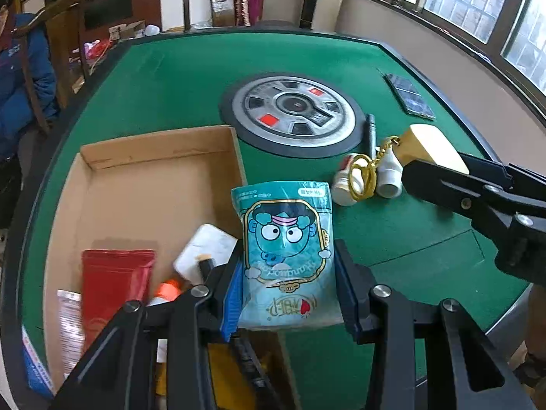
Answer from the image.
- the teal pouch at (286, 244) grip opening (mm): 41
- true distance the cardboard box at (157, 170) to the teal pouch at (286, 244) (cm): 21.3
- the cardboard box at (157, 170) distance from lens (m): 0.245
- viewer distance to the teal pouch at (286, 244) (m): 0.103
